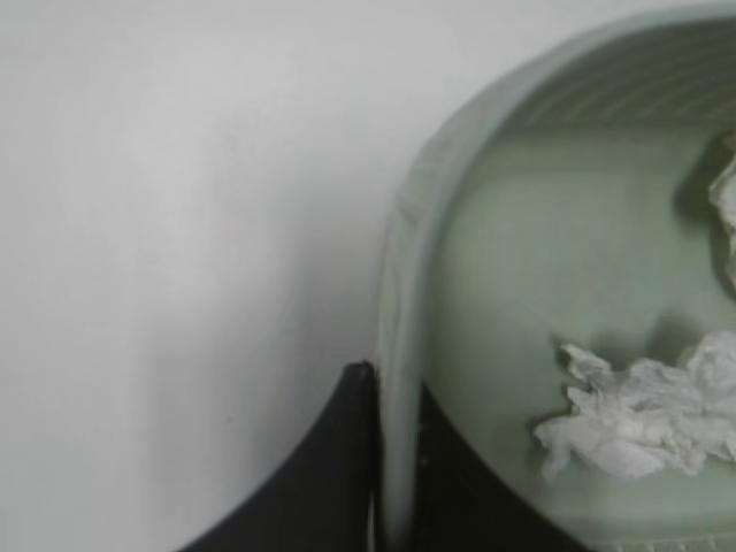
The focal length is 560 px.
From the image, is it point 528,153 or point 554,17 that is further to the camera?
point 554,17

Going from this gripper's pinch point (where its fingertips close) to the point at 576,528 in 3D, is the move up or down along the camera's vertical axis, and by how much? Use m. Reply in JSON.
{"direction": "down", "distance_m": 0.054}

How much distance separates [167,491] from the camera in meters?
0.20

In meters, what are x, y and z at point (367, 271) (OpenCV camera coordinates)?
(0.000, 0.005, 0.202)

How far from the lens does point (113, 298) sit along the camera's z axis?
189 millimetres

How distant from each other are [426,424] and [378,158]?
124 mm

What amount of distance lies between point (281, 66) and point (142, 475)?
0.15 metres

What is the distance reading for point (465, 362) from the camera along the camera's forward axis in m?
0.18

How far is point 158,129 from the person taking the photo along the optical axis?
18.6 centimetres

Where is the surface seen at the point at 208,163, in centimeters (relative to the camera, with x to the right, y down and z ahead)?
(-5.3, -3.1, 19.0)

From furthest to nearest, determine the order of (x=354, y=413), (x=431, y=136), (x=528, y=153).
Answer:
(x=431, y=136) → (x=528, y=153) → (x=354, y=413)

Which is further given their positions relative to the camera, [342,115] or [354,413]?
[342,115]

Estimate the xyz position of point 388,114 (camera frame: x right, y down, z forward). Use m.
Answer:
(0.007, -0.050, 0.198)

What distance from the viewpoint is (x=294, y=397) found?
0.663ft

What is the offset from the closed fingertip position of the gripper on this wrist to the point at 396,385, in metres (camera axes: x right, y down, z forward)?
(0.003, -0.011, -0.013)

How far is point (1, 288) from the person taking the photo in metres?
0.18

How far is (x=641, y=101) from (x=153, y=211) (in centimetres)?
15.9

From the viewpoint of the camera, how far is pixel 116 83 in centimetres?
18.3

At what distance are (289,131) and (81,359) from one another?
10.3cm

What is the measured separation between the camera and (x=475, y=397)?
182mm

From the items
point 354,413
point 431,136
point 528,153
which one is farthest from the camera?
point 431,136

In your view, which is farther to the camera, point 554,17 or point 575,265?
point 554,17

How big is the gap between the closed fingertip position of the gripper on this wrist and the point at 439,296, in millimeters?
66

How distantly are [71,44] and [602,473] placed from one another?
0.718 feet

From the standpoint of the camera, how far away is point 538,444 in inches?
7.32

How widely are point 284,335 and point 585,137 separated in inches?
4.71

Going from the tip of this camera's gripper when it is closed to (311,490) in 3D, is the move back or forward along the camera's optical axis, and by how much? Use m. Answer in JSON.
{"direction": "back", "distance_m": 0.046}
